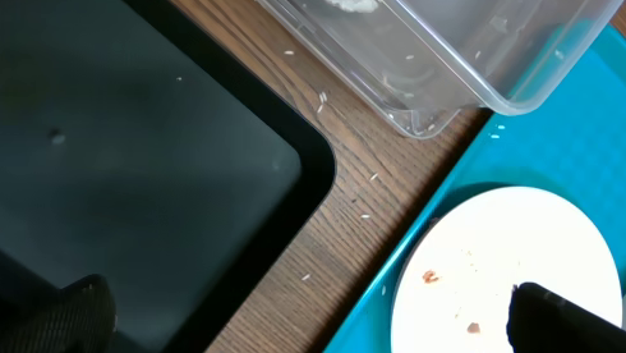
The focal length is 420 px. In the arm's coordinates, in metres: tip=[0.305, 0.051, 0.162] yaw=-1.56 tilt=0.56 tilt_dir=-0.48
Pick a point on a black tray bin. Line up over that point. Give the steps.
Black tray bin: at (58, 127)
Going straight down, the gripper lands at: (235, 214)
Gap right in the image: about -0.099 m
Gap up in the image: about 0.051 m
Image right, in the arm's axes = (cos(yaw), sin(yaw)) = (cos(-1.56), sin(-1.56)) = (0.011, -1.000)
Image up, in the arm's axes = (-sin(yaw), cos(yaw)) = (1.000, 0.011)
Move = gap right * image right + gap up * image up = -0.099 * (0.011, -1.000) + 0.051 * (1.000, 0.011) = (0.050, 0.100) m
New position = tip + move = (0.305, 0.051) + (0.050, 0.100) = (0.355, 0.151) m
Length of the move = sqrt(0.050^2 + 0.100^2) = 0.112 m
Lined up already (within 0.02 m)? 0.112 >= 0.02, so no
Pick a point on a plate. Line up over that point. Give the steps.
Plate: at (503, 266)
Going straight down, the gripper lands at: (235, 214)
Gap right in the image: about 0.191 m
Gap up in the image: about -0.042 m
Image right, in the arm's axes = (cos(yaw), sin(yaw)) = (cos(-1.56), sin(-1.56)) = (0.011, -1.000)
Image up, in the arm's axes = (-sin(yaw), cos(yaw)) = (1.000, 0.011)
Move = gap right * image right + gap up * image up = 0.191 * (0.011, -1.000) + (-0.042) * (1.000, 0.011) = (-0.040, -0.191) m
New position = tip + move = (0.305, 0.051) + (-0.040, -0.191) = (0.265, -0.140) m
Length of the move = sqrt((-0.040)^2 + (-0.191)^2) = 0.195 m
Lined up already (within 0.02 m)? 0.195 >= 0.02, so no
